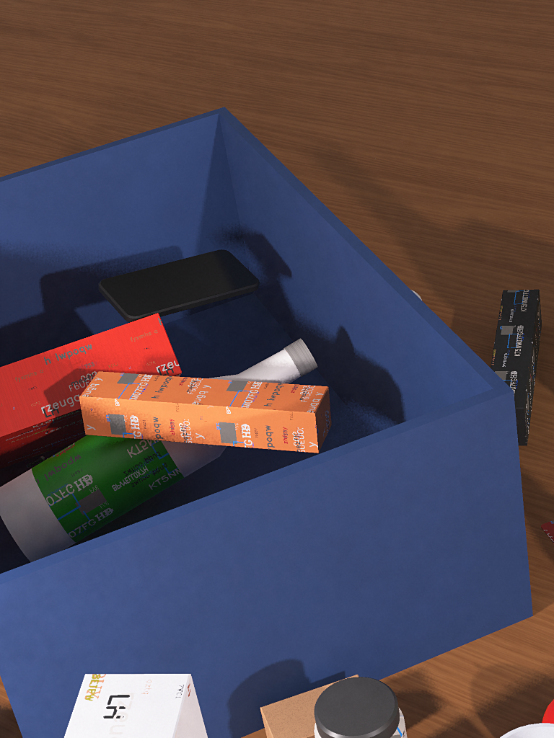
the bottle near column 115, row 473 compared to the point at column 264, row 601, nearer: The point at column 264, row 601.
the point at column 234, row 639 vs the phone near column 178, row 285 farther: The phone near column 178, row 285.
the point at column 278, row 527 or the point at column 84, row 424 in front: The point at column 278, row 527.
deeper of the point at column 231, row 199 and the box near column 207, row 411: The point at column 231, row 199.
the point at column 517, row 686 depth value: 114 cm.
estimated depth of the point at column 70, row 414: 136 cm.
